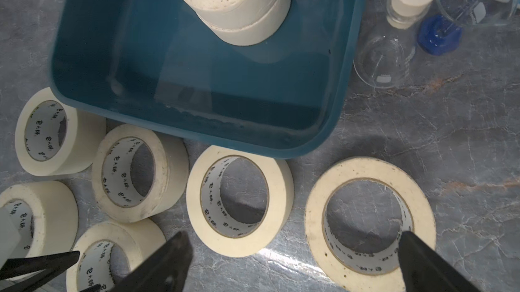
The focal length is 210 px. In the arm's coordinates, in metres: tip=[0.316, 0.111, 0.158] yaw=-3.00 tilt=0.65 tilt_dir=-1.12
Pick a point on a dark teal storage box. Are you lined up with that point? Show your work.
Dark teal storage box: pixel (72, 71)
Going straight down, the gripper lands at: (319, 198)
Offset right in the picture ≈ -0.313 m
Offset up in the picture ≈ 0.137 m
Picture right, in the arm's axes = (cos(yaw), sin(yaw)) = (cos(-3.00), sin(-3.00)) = (-0.990, -0.141)
Picture up, in the arm's axes = (-sin(yaw), cos(yaw)) = (0.141, -0.990)
Move = offset right · picture right + offset up · picture up = -0.313 · (-0.990, -0.141) + 0.137 · (0.141, -0.990) = (0.329, -0.091) m
Goal = tip + move = (0.316, 0.111) + (0.329, -0.091) = (0.645, 0.020) m
Length of the move = √(0.329² + (-0.091)²) = 0.341 m
Lined up (within 0.02 m)? 0.341 ≥ 0.02, so no
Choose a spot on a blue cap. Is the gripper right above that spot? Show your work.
Blue cap: pixel (439, 33)
Going straight down, the gripper lands at: (319, 198)
Offset right in the picture ≈ 0.125 m
Offset up in the picture ≈ 0.157 m
Picture right, in the arm's axes = (cos(yaw), sin(yaw)) = (cos(-3.00), sin(-3.00)) = (-0.990, -0.141)
Picture up, in the arm's axes = (-sin(yaw), cos(yaw)) = (0.141, -0.990)
Move = offset right · picture right + offset up · picture up = 0.125 · (-0.990, -0.141) + 0.157 · (0.141, -0.990) = (-0.102, -0.173) m
Goal = tip + move = (0.316, 0.111) + (-0.102, -0.173) = (0.214, -0.062) m
Length of the move = √((-0.102)² + (-0.173)²) = 0.201 m
Lined up (within 0.02 m)? 0.201 ≥ 0.02, so no
